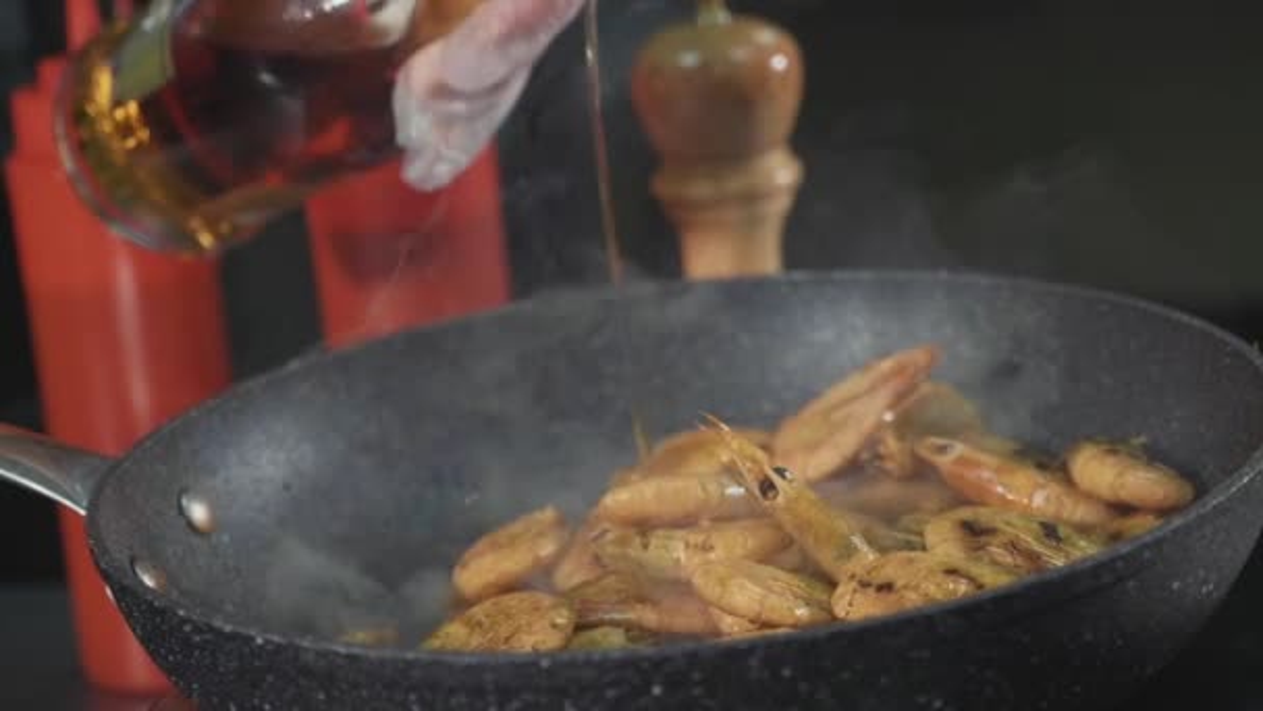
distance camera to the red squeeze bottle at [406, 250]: 91.8 centimeters.
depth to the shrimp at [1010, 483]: 74.7 centimeters.
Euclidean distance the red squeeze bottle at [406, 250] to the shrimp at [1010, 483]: 25.9 centimeters.
